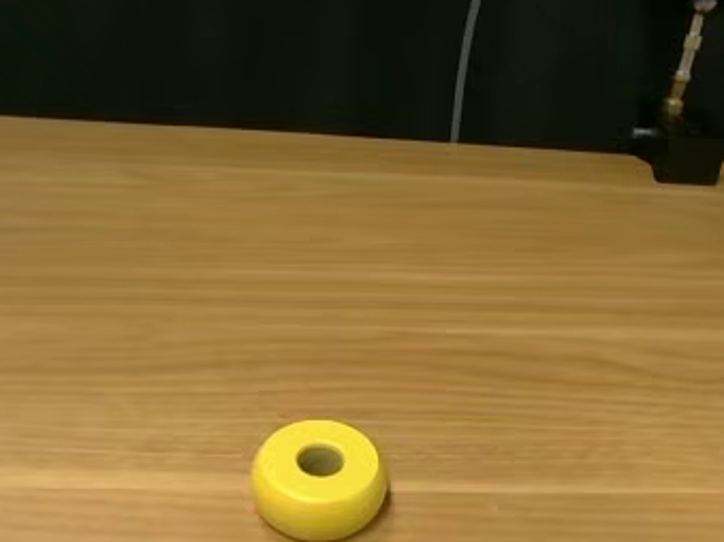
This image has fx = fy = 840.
Relative to the camera, point <45, 62> is deeper than point <592, 530> by 0.358 metres.
Point <289, 466> sits 0.289 metres from the camera.
For point <1, 214> versus point <323, 161>, closer to the camera is point <1, 214>.
In camera coordinates, point <351, 304> has a depth of 0.421 metres.
In this image, the depth of point <97, 506> is roughly 0.291 metres.
